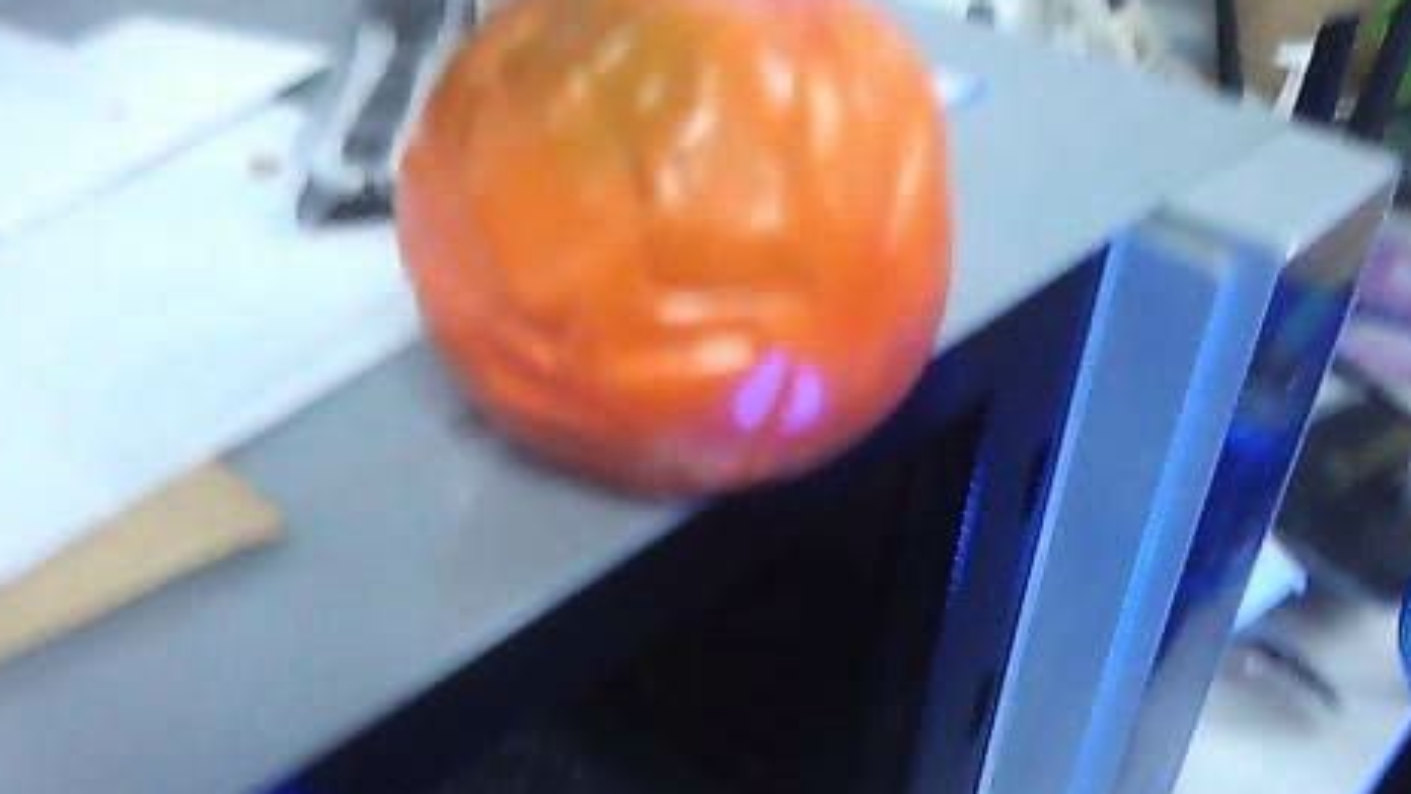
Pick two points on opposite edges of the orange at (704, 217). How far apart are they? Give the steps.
Physical size ~ 7.4 cm
Edge pixels: (399, 217), (950, 217)
Apparent size = 950 - 399 = 551 px
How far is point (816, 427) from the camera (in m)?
0.187
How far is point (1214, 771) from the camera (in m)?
0.517
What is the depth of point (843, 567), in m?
0.347
